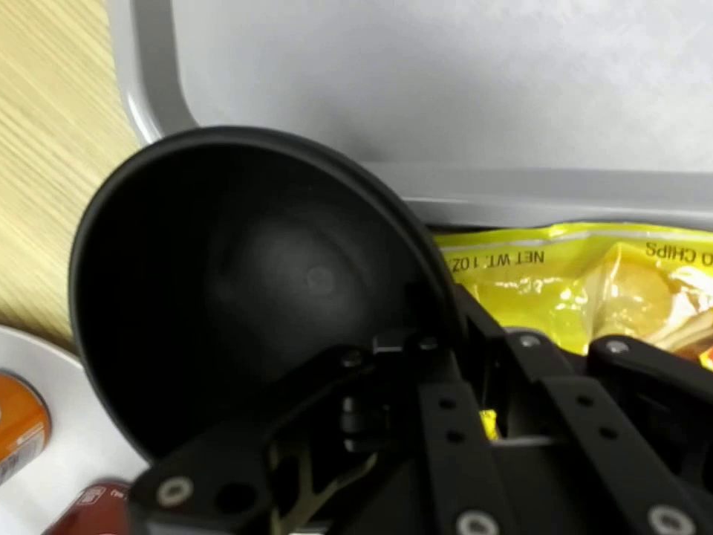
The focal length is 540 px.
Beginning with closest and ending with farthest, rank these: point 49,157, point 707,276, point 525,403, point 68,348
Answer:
point 525,403 < point 707,276 < point 49,157 < point 68,348

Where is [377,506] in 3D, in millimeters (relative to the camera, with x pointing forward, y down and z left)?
(80, 35, -3)

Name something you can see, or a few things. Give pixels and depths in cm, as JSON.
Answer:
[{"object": "yellow potato chips bag", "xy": [559, 286], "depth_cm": 18.8}, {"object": "grey tray", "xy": [493, 89], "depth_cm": 20.3}, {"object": "bowl", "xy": [249, 290], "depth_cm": 19.9}]

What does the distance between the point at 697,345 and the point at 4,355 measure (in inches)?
12.99

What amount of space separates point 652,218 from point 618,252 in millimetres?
21

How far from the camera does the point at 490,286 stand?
197mm

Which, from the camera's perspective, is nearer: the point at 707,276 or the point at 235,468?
the point at 235,468

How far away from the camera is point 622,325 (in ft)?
0.60

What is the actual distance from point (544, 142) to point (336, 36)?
0.294 feet

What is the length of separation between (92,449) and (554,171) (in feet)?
0.93

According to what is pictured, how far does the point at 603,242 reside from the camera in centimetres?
18.9

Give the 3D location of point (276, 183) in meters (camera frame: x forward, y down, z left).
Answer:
(0.177, -0.028, 0.026)

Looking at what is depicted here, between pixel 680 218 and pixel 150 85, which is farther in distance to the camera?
pixel 150 85

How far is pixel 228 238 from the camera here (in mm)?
190

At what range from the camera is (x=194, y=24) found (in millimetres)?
218

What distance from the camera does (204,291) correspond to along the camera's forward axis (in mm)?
195

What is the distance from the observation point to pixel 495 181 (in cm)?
20.8

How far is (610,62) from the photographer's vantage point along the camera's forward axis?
0.634ft
